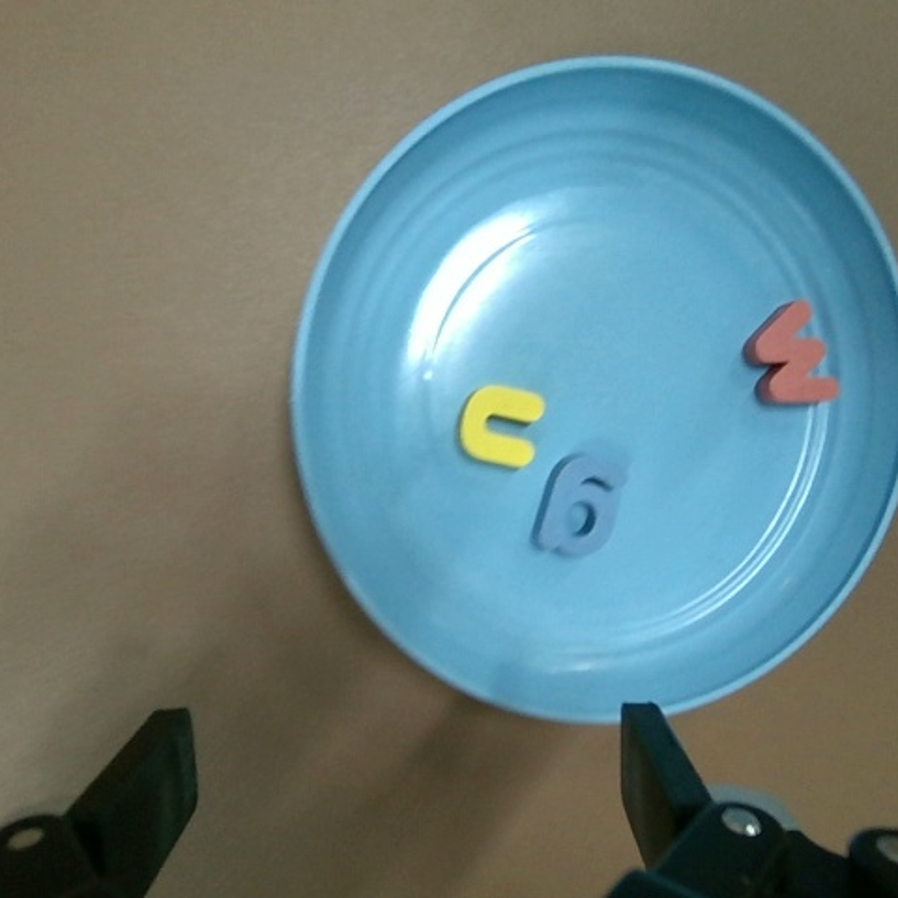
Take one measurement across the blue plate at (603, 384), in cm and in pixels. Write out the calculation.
True size ≈ 19.6 cm
Edge pixels: (604, 57), (604, 723)
Apparent size = 723 - 57 = 666 px
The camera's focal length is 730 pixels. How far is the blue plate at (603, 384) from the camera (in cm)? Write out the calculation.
Distance from the camera = focal length * true size / apparent size = 730 * 19.6 / 666 = 21.5 cm
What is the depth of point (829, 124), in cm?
24.8
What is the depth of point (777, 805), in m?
0.265
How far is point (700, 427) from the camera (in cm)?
24.2
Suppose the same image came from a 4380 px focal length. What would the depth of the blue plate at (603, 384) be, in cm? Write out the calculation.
Distance from the camera = focal length * true size / apparent size = 4380 * 19.6 / 666 = 128.9 cm
